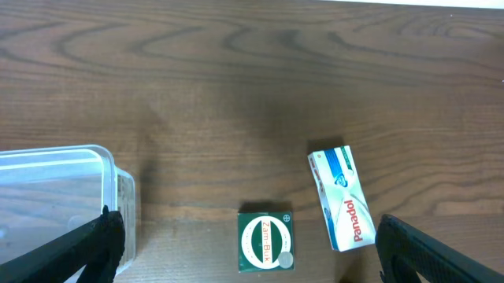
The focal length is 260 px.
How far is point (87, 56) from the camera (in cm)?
35.5
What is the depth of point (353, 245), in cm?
29.2
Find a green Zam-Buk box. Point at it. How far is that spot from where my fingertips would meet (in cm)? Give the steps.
Where the fingertips would meet: at (249, 234), depth ≈ 9.5 cm
Green Zam-Buk box: at (264, 227), depth ≈ 29.0 cm
Ahead = object depth − fingertip depth = 29.0 − 9.5 = 19.5 cm
Right of the fingertips ≈ 1.8 cm
Down from the fingertips ≈ 6.4 cm
Total distance = √(ahead² + right² + down²) = √(19.5² + 1.8² + 6.4²) = 20.6 cm
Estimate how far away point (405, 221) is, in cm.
33.4
